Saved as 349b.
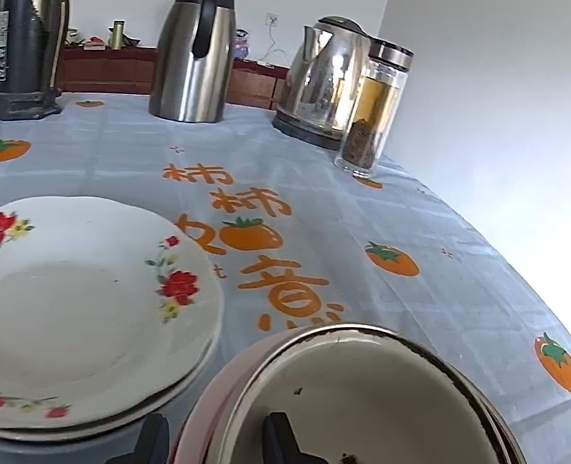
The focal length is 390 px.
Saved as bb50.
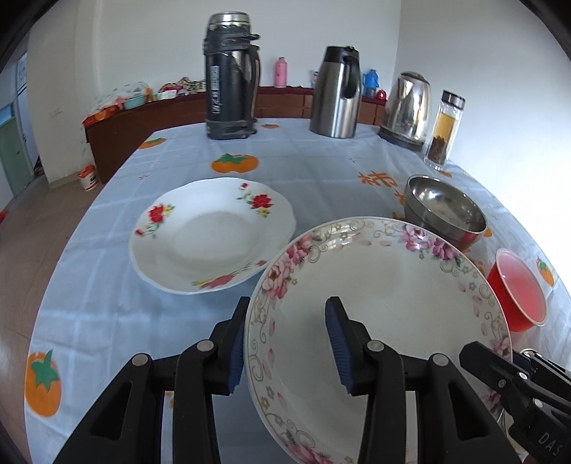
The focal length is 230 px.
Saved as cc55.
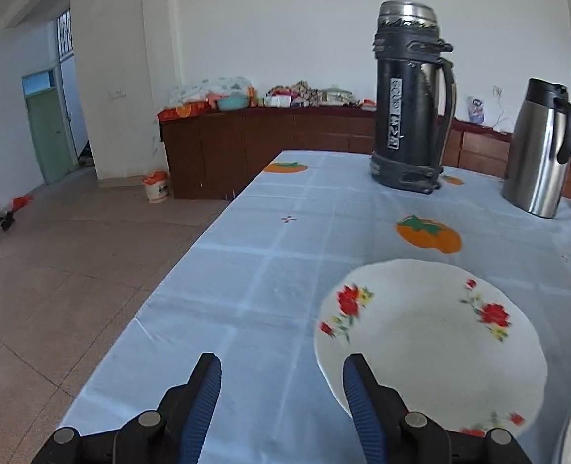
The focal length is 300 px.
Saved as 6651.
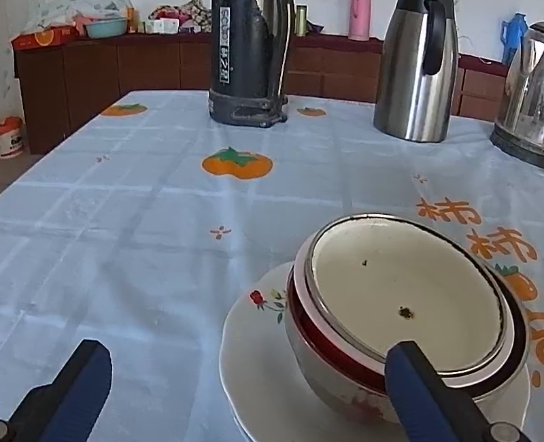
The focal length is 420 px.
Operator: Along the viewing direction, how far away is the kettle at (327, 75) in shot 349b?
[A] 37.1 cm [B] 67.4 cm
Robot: [B] 67.4 cm
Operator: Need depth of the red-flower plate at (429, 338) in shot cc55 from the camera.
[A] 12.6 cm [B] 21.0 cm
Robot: [B] 21.0 cm
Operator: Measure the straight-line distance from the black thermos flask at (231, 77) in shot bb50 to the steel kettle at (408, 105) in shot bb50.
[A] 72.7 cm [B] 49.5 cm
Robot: [B] 49.5 cm
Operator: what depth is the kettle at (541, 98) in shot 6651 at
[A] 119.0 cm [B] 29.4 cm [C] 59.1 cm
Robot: [C] 59.1 cm
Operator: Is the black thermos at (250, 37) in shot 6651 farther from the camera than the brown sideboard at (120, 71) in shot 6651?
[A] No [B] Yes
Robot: [A] No
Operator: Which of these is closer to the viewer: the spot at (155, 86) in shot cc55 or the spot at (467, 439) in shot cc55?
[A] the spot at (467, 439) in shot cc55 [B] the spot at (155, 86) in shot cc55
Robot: [A] the spot at (467, 439) in shot cc55
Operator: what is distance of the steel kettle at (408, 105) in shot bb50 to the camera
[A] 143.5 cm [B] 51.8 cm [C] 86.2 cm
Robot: [B] 51.8 cm
